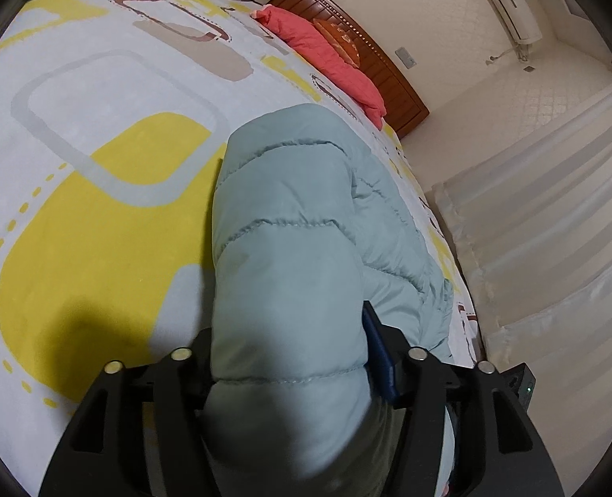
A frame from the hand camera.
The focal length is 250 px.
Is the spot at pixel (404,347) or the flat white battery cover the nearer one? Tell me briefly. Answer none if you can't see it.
none

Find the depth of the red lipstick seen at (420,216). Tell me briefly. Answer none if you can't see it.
none

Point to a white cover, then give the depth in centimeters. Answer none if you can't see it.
(103,149), 10.0 centimetres

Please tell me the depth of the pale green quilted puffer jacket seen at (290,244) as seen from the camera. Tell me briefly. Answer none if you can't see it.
Roughly 8.9 centimetres from the viewpoint.

